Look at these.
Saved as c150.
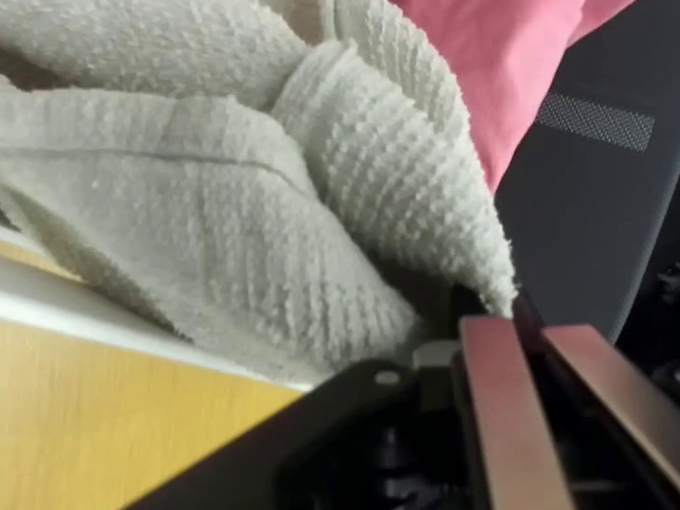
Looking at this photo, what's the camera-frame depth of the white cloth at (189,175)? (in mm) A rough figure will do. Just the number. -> 141
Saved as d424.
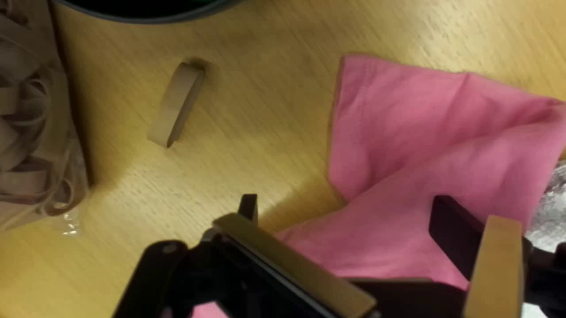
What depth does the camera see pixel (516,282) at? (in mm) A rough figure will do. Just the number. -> 86
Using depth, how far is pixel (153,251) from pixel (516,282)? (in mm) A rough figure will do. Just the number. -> 104
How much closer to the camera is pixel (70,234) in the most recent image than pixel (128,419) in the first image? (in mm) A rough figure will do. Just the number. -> 166
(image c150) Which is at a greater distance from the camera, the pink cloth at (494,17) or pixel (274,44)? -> pink cloth at (494,17)
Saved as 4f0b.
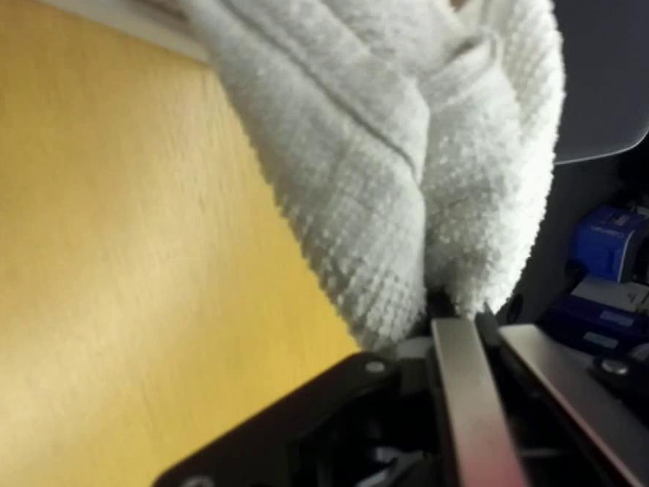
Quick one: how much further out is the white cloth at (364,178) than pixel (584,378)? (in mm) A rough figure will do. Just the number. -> 23
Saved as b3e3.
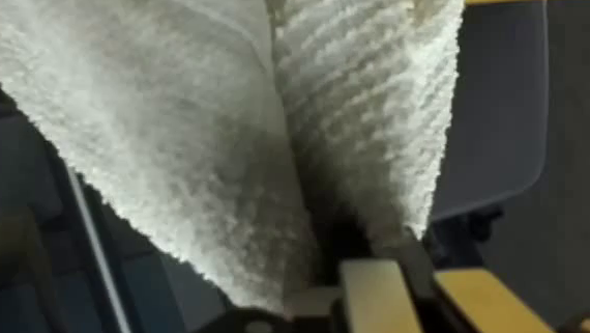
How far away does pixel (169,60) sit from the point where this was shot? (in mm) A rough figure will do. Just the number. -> 135
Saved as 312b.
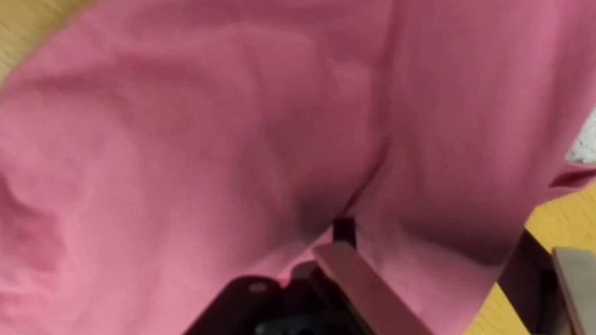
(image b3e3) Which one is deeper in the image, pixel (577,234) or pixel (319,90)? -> pixel (577,234)
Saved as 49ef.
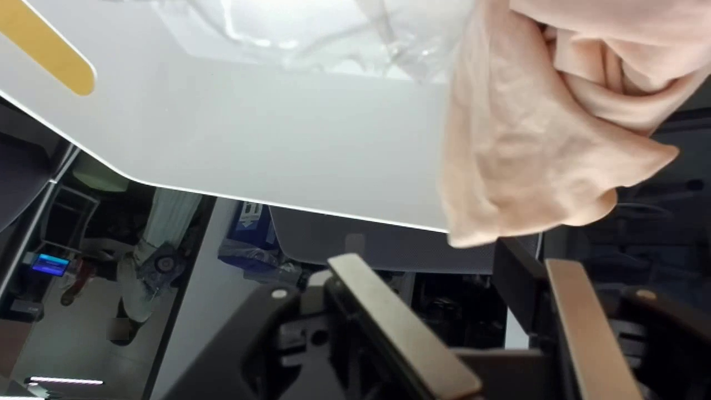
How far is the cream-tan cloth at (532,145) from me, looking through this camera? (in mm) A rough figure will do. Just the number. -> 196
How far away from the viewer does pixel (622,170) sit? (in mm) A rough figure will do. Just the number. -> 177
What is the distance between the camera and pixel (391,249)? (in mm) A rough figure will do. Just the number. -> 648
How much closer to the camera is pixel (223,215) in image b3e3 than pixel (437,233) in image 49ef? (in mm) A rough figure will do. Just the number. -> 462
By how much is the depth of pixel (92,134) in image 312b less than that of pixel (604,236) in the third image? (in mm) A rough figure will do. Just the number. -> 3727
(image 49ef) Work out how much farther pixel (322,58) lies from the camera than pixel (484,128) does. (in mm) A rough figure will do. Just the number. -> 219
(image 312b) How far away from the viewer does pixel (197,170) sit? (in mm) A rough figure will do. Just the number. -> 168
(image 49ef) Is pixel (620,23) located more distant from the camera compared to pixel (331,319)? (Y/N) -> Y
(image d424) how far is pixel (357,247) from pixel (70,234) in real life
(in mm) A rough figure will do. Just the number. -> 209
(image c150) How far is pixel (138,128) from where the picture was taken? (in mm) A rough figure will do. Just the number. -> 143
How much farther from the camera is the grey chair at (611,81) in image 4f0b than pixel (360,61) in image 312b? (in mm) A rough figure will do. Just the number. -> 353
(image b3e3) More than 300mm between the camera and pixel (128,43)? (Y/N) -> N
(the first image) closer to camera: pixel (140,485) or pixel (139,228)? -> pixel (139,228)
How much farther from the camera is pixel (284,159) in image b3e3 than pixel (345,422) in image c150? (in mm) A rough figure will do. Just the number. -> 38
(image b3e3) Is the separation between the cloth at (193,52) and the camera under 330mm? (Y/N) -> Y
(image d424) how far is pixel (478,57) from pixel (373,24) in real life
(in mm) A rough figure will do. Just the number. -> 63
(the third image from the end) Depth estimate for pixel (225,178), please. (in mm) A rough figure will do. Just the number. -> 143
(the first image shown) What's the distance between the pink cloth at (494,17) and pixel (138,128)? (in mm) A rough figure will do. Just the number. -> 200
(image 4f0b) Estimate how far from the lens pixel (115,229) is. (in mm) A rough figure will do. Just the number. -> 308
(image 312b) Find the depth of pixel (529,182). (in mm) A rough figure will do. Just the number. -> 141
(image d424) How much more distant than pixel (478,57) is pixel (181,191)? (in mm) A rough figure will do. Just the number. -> 39
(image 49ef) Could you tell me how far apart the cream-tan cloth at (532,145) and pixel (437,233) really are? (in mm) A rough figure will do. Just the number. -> 419
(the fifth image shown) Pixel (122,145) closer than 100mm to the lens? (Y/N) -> N
